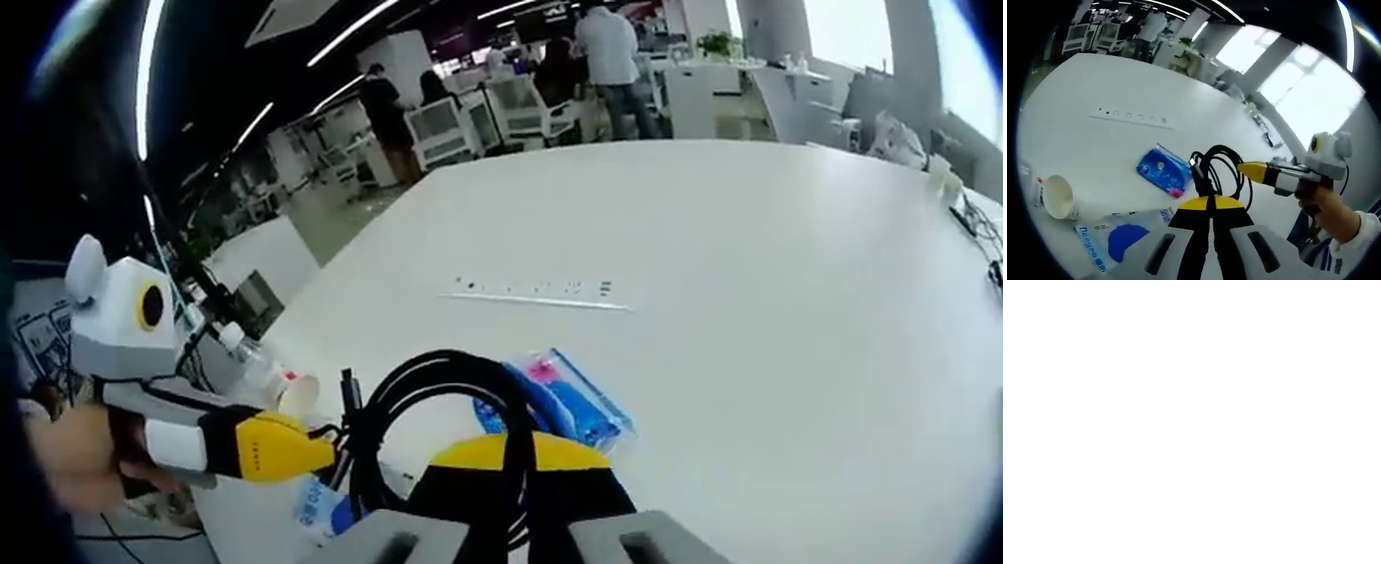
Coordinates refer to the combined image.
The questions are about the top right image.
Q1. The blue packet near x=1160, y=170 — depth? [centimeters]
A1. Approx. 27.9 cm.

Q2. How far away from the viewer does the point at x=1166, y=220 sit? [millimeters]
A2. Approx. 206 mm.

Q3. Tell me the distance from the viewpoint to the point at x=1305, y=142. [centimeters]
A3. Approx. 162.2 cm.

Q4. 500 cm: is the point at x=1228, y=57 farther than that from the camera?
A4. Nope.

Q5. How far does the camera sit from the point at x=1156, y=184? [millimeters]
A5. Approx. 256 mm.

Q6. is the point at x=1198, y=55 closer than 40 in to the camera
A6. Nope.

